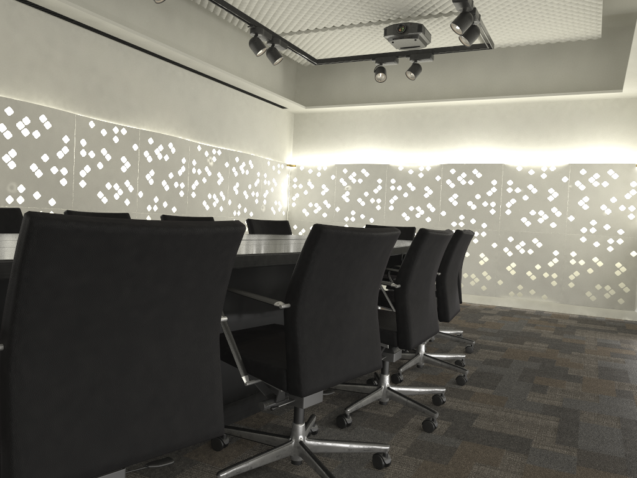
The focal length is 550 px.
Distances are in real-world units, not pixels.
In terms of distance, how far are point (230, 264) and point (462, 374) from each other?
190 centimetres

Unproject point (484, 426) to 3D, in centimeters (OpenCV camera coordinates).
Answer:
(64, 73, 214)

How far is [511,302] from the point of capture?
549 cm

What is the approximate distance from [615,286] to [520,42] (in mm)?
2376

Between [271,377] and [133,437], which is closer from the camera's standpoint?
[133,437]

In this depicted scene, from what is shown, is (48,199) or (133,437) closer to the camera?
(133,437)

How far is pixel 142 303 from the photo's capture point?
96 cm

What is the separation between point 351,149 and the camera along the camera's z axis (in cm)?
624

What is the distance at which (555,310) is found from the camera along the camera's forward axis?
5.30 meters

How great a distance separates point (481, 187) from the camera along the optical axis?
17.9 feet

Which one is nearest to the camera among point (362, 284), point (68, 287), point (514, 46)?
point (68, 287)

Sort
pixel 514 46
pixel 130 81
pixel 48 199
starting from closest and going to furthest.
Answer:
pixel 48 199 → pixel 130 81 → pixel 514 46

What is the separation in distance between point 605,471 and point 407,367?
3.45 feet

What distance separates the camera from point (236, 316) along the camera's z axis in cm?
203

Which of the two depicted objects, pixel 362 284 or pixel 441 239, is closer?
pixel 362 284

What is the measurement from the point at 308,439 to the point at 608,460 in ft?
3.43

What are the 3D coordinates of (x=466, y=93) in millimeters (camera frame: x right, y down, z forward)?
(1523, -1491, 5663)

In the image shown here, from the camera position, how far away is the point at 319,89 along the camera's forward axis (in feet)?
21.0

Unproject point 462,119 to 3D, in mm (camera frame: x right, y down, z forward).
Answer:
(1483, -1227, 5683)

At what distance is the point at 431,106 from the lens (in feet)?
18.9

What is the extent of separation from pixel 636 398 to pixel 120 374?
2520mm

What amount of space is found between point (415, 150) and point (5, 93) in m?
3.89

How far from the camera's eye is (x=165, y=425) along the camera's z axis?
1036mm
